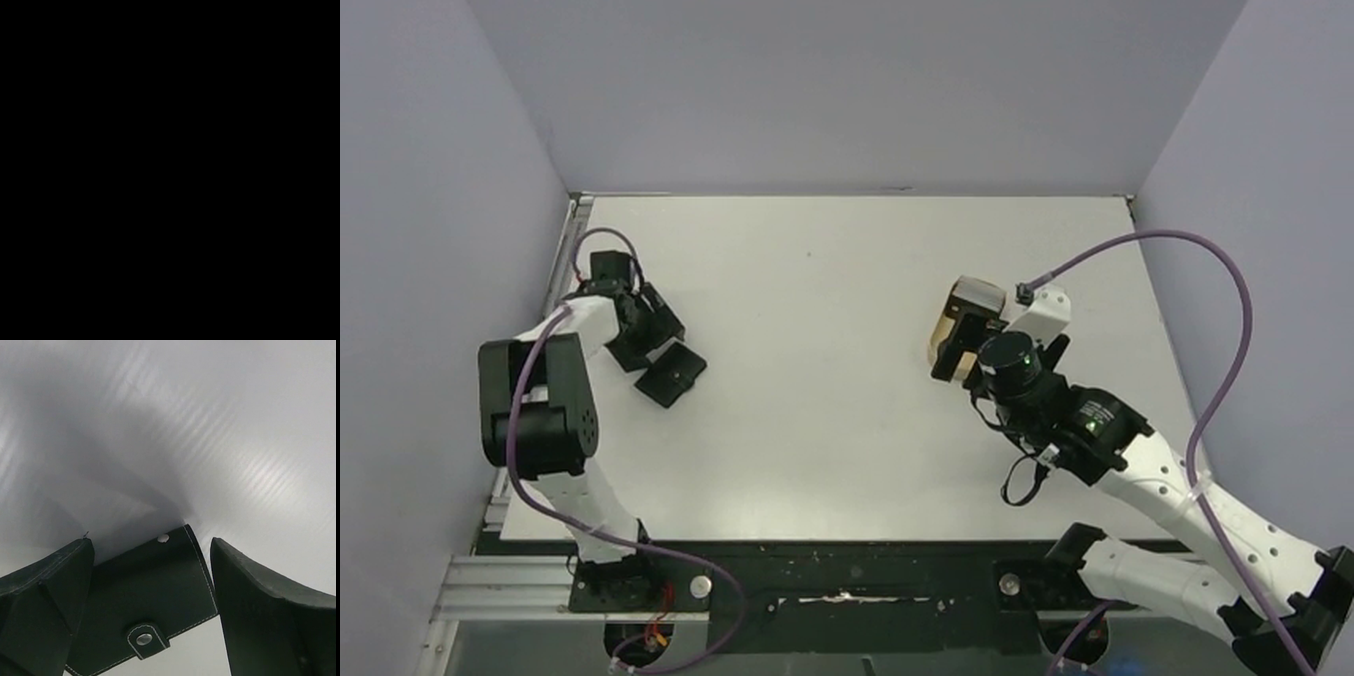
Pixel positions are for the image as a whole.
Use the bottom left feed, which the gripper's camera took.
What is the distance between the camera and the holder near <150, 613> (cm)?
16 centimeters
